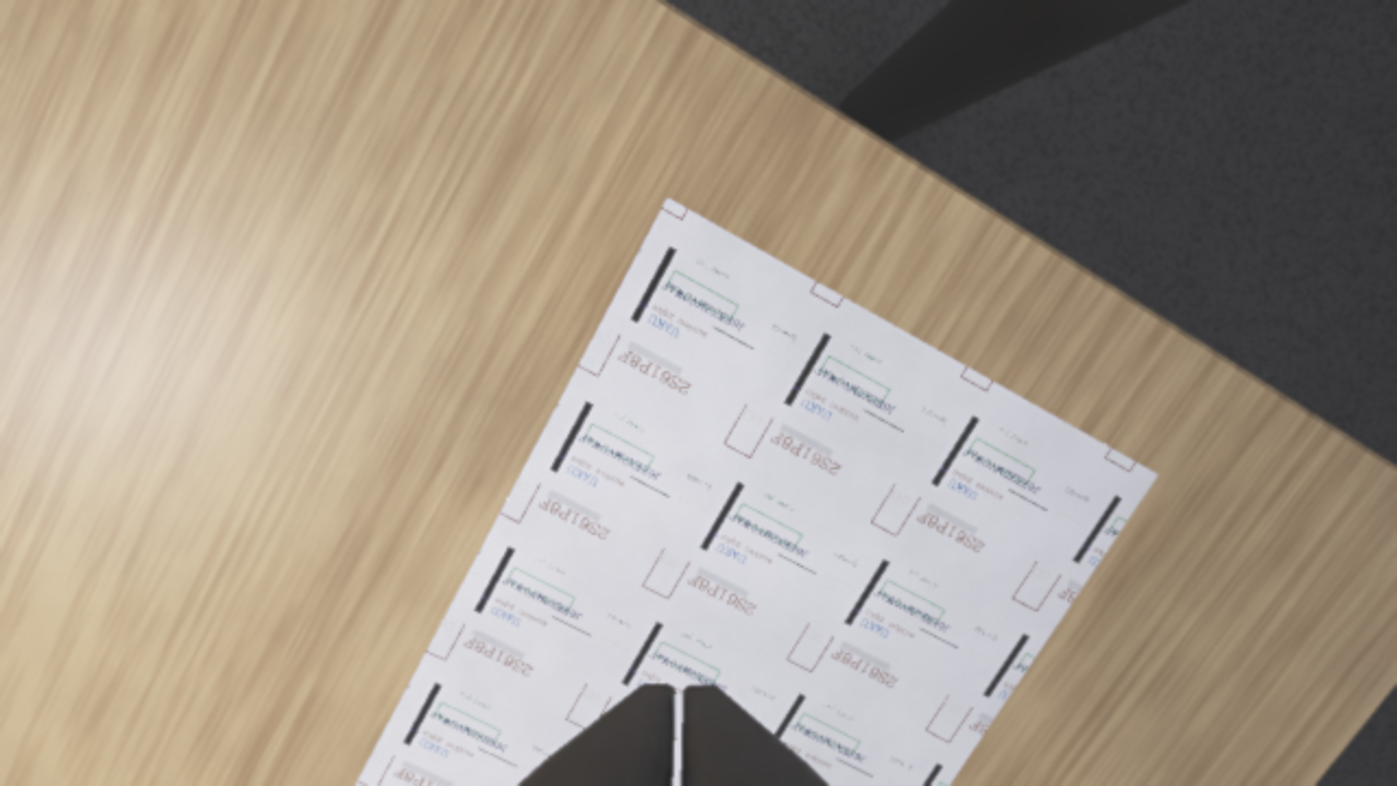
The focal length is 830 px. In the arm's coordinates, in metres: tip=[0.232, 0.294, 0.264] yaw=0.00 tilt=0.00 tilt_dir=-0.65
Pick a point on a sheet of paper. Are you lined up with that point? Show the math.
Sheet of paper: pixel (765, 536)
Spot straight below the gripper: (684, 434)
Gap right in the picture ~ 0.032 m
Gap up in the picture ~ -0.039 m
Picture right, in the arm's axes = (cos(yaw), sin(yaw)) = (cos(0.00), sin(0.00)) = (1.000, 0.000)
Picture up, in the arm's axes = (-sin(yaw), cos(yaw)) = (0.000, 1.000)
Move = gap right * picture right + gap up * picture up = 0.032 * (1.000, 0.000) + (-0.039) * (0.000, 1.000) = (0.032, -0.039) m
New position = tip + move = (0.232, 0.294) + (0.032, -0.039) = (0.264, 0.255) m
Length of the move = sqrt(0.032**2 + (-0.039)**2) = 0.050 m
Lined up (within 0.02 m)? 0.050 >= 0.02, so no
